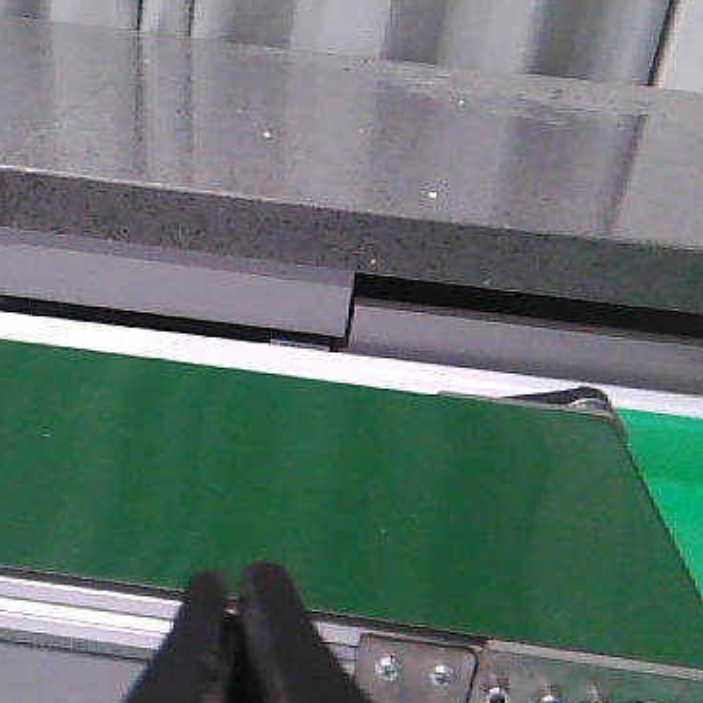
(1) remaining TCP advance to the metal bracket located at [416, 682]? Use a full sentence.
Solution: The fingertips would draw even with the metal bracket located at [416, 682] after a forward move of 5.2 inches.
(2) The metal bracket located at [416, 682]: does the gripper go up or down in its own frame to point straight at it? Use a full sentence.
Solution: For pointing at the metal bracket located at [416, 682], the required vertical shift in the gripper frame is down.
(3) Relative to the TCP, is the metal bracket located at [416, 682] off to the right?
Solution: Yes
